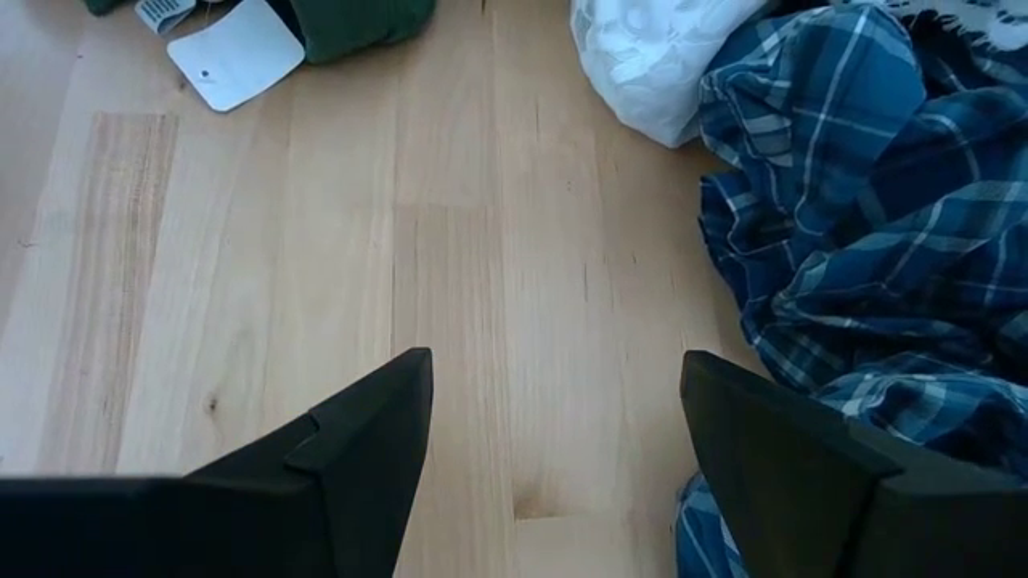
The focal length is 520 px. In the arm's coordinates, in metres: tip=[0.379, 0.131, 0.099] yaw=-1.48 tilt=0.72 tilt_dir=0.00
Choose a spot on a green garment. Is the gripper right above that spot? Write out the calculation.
Green garment: pixel (344, 24)
Going straight down, the gripper lands at: (513, 428)
Gap right in the image ≈ -0.080 m
Gap up in the image ≈ 0.171 m
Image right, in the arm's axes = (cos(yaw), sin(yaw)) = (cos(-1.48), sin(-1.48)) = (0.091, -0.996)
Image up, in the arm's axes = (-sin(yaw), cos(yaw)) = (0.996, 0.091)
Move = gap right × image right + gap up × image up = -0.080 × (0.091, -0.996) + 0.171 × (0.996, 0.091) = (0.163, 0.095) m
Goal = tip + move = (0.379, 0.131) + (0.163, 0.095) = (0.542, 0.226) m
Distance to move = √(0.163² + 0.095²) = 0.189 m
Lined up (within 0.02 m)? 0.189 ≥ 0.02, so no
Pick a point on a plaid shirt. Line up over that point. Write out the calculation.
Plaid shirt: pixel (864, 119)
Going straight down, the gripper lands at: (513, 428)
Gap right in the image ≈ 0.105 m
Gap up in the image ≈ 0.088 m
Image right, in the arm's axes = (cos(yaw), sin(yaw)) = (cos(-1.48), sin(-1.48)) = (0.091, -0.996)
Image up, in the arm's axes = (-sin(yaw), cos(yaw)) = (0.996, 0.091)
Move = gap right × image right + gap up × image up = 0.105 × (0.091, -0.996) + 0.088 × (0.996, 0.091) = (0.097, -0.097) m
Goal = tip + move = (0.379, 0.131) + (0.097, -0.097) = (0.476, 0.034) m
Distance to move = √(0.097² + (-0.097)²) = 0.137 m
Lined up already (within 0.02 m)? 0.137 ≥ 0.02, so no
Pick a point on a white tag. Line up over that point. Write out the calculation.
White tag: pixel (241, 55)
Going straight down, the gripper lands at: (513, 428)
Gap right in the image ≈ -0.130 m
Gap up in the image ≈ 0.164 m
Image right, in the arm's axes = (cos(yaw), sin(yaw)) = (cos(-1.48), sin(-1.48)) = (0.091, -0.996)
Image up, in the arm's axes = (-sin(yaw), cos(yaw)) = (0.996, 0.091)
Move = gap right × image right + gap up × image up = -0.130 × (0.091, -0.996) + 0.164 × (0.996, 0.091) = (0.152, 0.144) m
Goal = tip + move = (0.379, 0.131) + (0.152, 0.144) = (0.531, 0.275) m
Distance to move = √(0.152² + 0.144²) = 0.209 m
Lined up already (within 0.02 m)? 0.209 ≥ 0.02, so no
